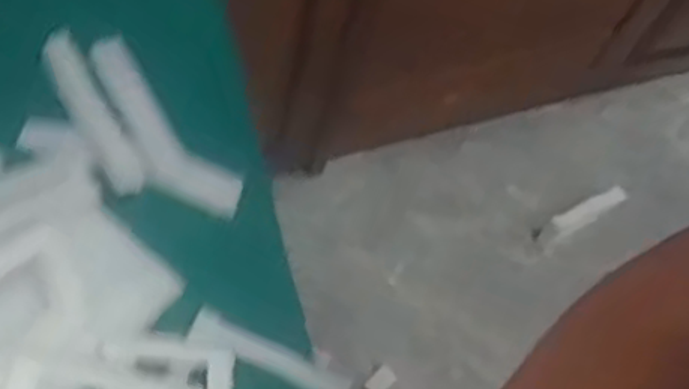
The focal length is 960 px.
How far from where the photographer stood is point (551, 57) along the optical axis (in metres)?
1.539

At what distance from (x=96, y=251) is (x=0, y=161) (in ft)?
0.416

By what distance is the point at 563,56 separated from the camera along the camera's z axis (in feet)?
5.059

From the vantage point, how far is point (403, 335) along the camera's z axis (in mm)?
1553

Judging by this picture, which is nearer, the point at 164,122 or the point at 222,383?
the point at 222,383

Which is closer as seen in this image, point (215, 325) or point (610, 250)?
point (215, 325)

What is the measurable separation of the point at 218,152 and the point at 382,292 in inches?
33.04

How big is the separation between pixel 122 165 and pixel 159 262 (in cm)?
8.1

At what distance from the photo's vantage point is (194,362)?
2.127 ft

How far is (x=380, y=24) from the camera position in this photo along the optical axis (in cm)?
136.6

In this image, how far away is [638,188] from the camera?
1.630 metres

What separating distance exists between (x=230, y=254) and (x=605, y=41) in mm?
938

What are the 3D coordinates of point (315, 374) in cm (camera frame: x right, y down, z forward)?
(-2.1, 13.1, 69.9)

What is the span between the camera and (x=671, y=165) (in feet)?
5.489

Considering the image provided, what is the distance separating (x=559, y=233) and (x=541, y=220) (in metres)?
0.043

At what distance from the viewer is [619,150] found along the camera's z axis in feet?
5.578

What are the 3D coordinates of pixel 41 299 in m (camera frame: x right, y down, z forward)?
(-0.209, 0.071, 0.641)

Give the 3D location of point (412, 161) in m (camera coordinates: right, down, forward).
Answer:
(0.104, -0.051, 1.646)

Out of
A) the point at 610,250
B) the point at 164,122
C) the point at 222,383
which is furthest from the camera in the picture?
the point at 610,250

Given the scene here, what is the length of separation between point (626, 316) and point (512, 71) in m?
1.096

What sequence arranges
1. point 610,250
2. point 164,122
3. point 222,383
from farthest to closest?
point 610,250
point 164,122
point 222,383

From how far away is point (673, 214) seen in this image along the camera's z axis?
5.209ft

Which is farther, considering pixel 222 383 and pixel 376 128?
pixel 376 128
